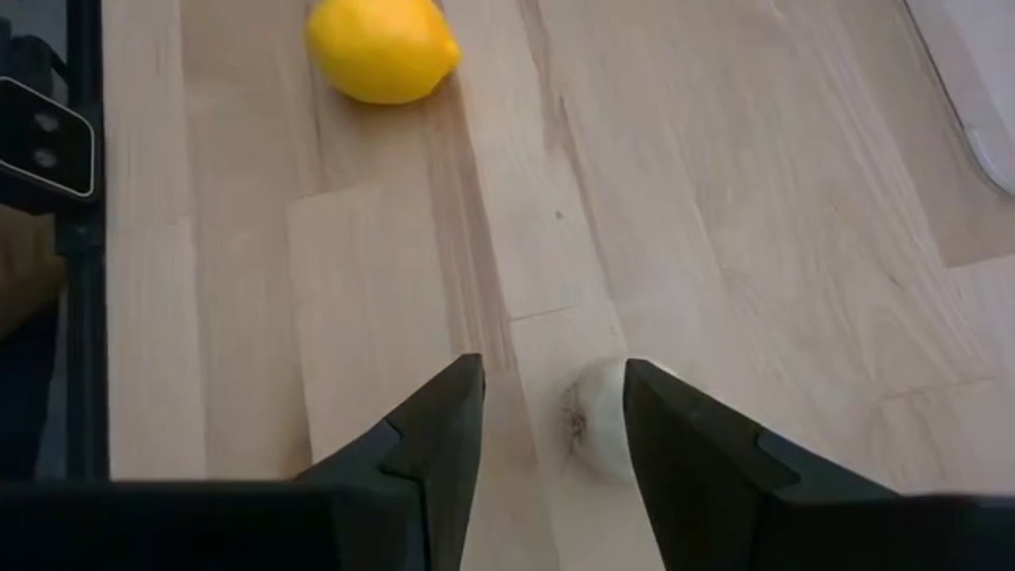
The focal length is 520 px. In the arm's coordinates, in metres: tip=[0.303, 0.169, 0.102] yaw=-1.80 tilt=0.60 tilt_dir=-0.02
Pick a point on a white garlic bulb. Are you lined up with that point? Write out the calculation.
White garlic bulb: pixel (605, 427)
Going straight down, the gripper lands at: (572, 392)
Error right in the image ≈ 0.013 m
Error up in the image ≈ -0.015 m
Image right, in the arm's axes = (cos(yaw), sin(yaw)) = (cos(-1.80), sin(-1.80)) = (-0.227, -0.974)
Image up, in the arm's axes = (-sin(yaw), cos(yaw)) = (0.974, -0.227)
Move = error right * image right + error up * image up = 0.013 * (-0.227, -0.974) + (-0.015) * (0.974, -0.227) = (-0.018, -0.009) m
New position = tip + move = (0.303, 0.169) + (-0.018, -0.009) = (0.285, 0.160) m
Length of the move = sqrt((-0.018)^2 + (-0.009)^2) = 0.02012 m
Lined up (within 0.02 m)? 0.02012 >= 0.02, so no
